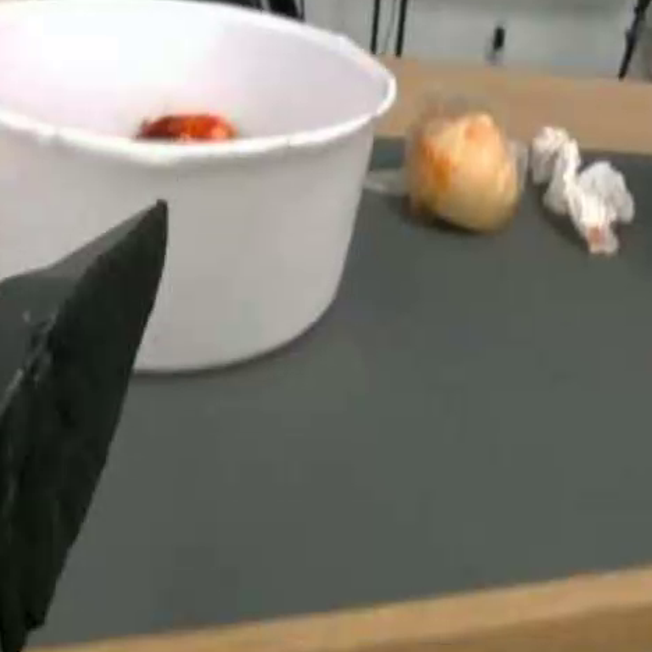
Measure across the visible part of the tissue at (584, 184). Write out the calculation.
True size ≈ 5.7 cm
Opposite edges: (556, 213), (607, 162)
Apparent size = √((607 - 556)² + (213 - 162)²) = 72 px
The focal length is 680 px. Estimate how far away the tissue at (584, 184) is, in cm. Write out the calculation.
Distance from the camera = focal length · true size / apparent size = 680 · 5.7 / 72 = 53.8 cm
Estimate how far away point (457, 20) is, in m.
3.107
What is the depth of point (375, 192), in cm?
52.2
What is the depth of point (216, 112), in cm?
46.5
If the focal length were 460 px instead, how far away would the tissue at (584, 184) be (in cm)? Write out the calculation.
Distance from the camera = focal length · true size / apparent size = 460 · 5.7 / 72 = 36.4 cm
